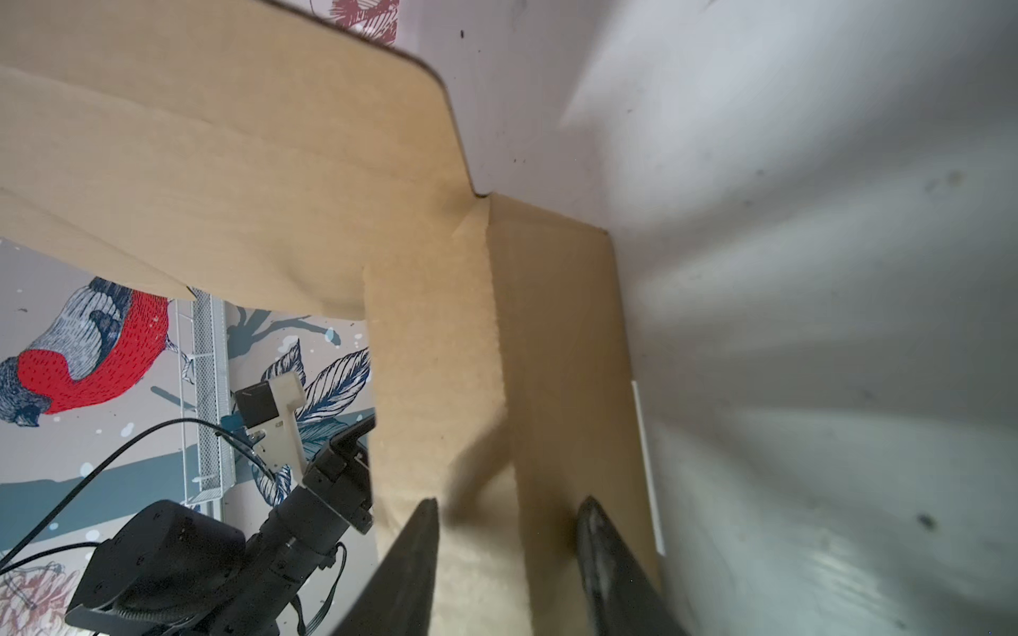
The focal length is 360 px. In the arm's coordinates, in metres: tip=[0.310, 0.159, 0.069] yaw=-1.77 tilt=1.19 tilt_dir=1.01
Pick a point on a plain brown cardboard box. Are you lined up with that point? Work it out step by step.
Plain brown cardboard box: at (228, 151)
Going straight down, the gripper lands at: (503, 517)
Error right in the picture: about -0.017 m
Error up in the picture: about 0.085 m
Picture right, in the arm's axes = (cos(yaw), sin(yaw)) = (cos(-1.77), sin(-1.77)) = (-0.198, -0.980)
Picture up, in the arm's axes = (-sin(yaw), cos(yaw)) = (0.980, -0.198)
Move = error right * picture right + error up * picture up = -0.017 * (-0.198, -0.980) + 0.085 * (0.980, -0.198) = (0.087, 0.000) m
Target = tip + move = (0.310, 0.159) + (0.087, 0.000) = (0.397, 0.159) m
Distance to move = sqrt(0.087^2 + 0.000^2) = 0.087 m
Lined up (within 0.02 m)? 0.087 >= 0.02, so no
